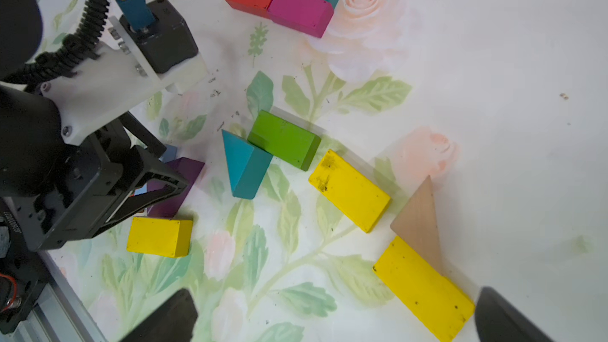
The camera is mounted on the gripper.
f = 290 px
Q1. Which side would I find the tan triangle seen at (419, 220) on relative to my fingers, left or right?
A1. right

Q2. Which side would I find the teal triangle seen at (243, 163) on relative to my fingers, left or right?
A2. left

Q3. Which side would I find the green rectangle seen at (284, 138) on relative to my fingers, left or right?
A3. left

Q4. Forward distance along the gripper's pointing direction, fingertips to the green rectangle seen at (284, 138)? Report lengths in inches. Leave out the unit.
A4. 6.0

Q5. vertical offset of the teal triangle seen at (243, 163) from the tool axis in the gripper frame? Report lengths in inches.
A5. down by 1.3

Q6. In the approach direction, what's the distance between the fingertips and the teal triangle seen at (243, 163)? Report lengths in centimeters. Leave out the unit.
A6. 13.4

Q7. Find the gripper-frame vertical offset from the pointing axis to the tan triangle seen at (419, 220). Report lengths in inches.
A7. down by 1.4

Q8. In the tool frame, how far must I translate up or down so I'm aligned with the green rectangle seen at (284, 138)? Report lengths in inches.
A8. down by 0.8

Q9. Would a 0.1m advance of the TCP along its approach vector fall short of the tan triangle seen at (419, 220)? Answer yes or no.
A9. no

